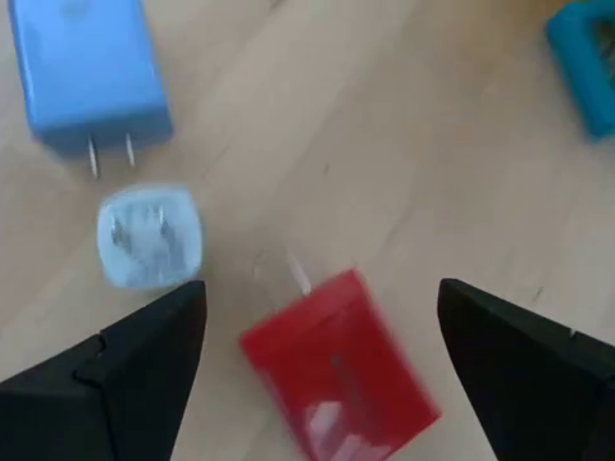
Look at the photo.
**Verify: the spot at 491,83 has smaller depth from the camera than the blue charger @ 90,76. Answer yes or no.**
no

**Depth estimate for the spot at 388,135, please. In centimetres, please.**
18.2 centimetres

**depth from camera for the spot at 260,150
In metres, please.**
0.170 metres

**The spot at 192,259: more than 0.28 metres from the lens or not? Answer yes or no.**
no

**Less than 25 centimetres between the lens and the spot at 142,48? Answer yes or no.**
yes

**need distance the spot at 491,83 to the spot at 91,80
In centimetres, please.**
17.0 centimetres

